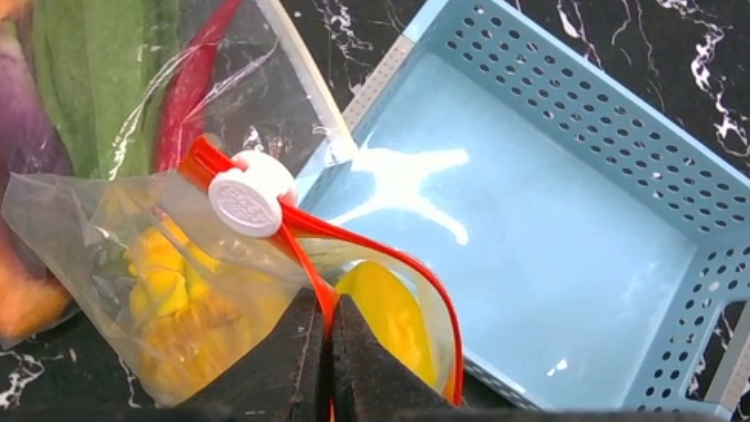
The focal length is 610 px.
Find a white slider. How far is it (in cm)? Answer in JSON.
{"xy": [247, 192], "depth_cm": 11.4}
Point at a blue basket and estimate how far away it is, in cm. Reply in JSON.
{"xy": [590, 238], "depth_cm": 45.9}
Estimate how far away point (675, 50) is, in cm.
51.5
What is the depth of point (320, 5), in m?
0.466
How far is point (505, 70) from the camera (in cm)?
43.9
